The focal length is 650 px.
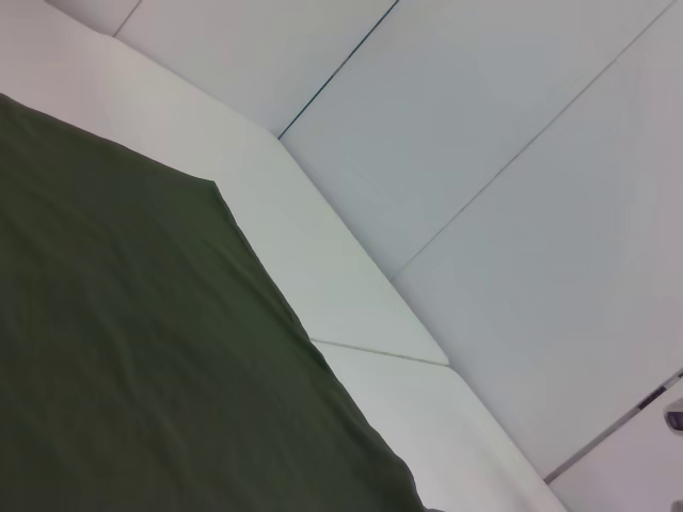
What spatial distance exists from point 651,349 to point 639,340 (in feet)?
0.056

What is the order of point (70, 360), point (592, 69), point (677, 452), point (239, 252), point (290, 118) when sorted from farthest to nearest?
point (290, 118) > point (592, 69) > point (677, 452) > point (239, 252) > point (70, 360)

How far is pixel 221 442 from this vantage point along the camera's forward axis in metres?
0.422

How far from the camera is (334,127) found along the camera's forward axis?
3.895 feet

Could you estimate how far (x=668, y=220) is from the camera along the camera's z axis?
85.0 centimetres

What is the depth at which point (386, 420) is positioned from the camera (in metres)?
0.645

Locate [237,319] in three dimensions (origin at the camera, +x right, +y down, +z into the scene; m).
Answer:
(-0.084, 0.051, 0.560)

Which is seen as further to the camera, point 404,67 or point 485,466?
point 404,67

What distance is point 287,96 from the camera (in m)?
1.191

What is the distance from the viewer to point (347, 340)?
72.5 centimetres

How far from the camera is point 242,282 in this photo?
0.623m

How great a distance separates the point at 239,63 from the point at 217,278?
1.987 ft

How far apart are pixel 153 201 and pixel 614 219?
2.013 feet

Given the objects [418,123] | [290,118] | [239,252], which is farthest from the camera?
[290,118]

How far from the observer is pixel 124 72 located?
851mm

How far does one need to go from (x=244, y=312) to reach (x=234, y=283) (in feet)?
0.129

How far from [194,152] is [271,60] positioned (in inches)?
14.39

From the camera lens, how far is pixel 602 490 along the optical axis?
2.743ft

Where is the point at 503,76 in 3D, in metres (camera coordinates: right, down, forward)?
(0.261, -0.286, 1.014)

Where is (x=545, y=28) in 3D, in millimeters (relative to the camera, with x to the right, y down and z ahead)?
(318, -350, 987)

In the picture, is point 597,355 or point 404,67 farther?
point 404,67

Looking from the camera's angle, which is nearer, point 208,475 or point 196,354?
point 208,475

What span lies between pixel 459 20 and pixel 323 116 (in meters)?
0.289
